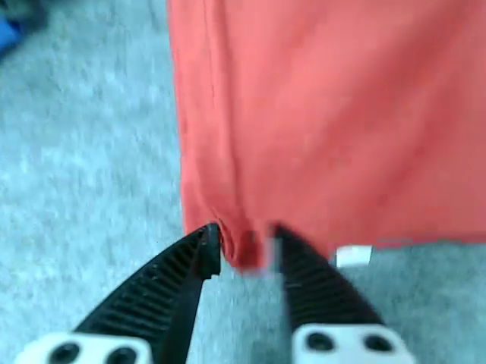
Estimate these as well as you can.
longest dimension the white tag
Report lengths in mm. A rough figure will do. 16
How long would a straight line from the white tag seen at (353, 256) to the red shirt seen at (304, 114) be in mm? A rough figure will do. 68
